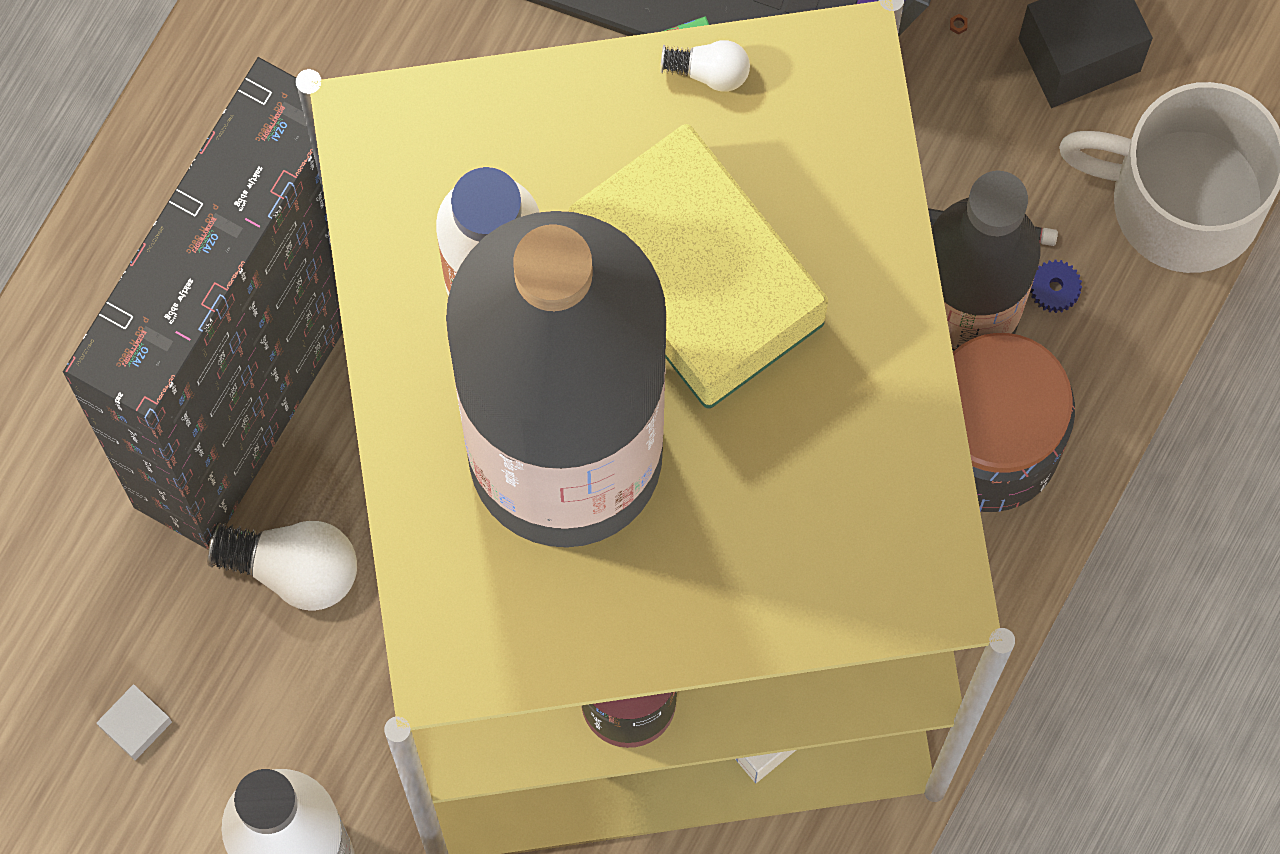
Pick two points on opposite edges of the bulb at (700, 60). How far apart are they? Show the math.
True size: about 4.0 cm
Endpoints: (662, 53), (748, 70)
Apparent size = sqrt((748 - 662)^2 + (70 - 53)^2) = 88 px
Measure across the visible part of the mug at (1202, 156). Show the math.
True size: about 10.6 cm
Endpoints: (1119, 222), (1264, 108)
Apparent size = sqrt((1264 - 1119)^2 + (222 - 108)^2) = 184 px
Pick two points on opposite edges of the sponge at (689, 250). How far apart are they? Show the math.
True size: about 11.1 cm
Endpoints: (627, 165), (772, 363)
Apparent size = sqrt((772 - 627)^2 + (363 - 165)^2) = 245 px
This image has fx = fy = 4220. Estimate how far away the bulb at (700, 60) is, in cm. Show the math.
Distance = focal length * true size / apparent size = 4220 * 4.0 / 88 = 191.8 cm
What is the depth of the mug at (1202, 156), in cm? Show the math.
Distance = focal length * true size / apparent size = 4220 * 10.6 / 184 = 243.1 cm
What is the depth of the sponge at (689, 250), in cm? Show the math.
Distance = focal length * true size / apparent size = 4220 * 11.1 / 245 = 191.2 cm
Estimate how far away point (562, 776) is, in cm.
209.0
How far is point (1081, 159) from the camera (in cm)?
236.6
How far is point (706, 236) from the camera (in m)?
1.893
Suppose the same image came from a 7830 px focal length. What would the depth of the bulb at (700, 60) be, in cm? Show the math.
Distance = focal length * true size / apparent size = 7830 * 4.0 / 88 = 355.9 cm
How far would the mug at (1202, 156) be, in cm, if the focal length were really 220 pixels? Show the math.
Distance = focal length * true size / apparent size = 220 * 10.6 / 184 = 12.7 cm
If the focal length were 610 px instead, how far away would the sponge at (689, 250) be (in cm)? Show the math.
Distance = focal length * true size / apparent size = 610 * 11.1 / 245 = 27.6 cm
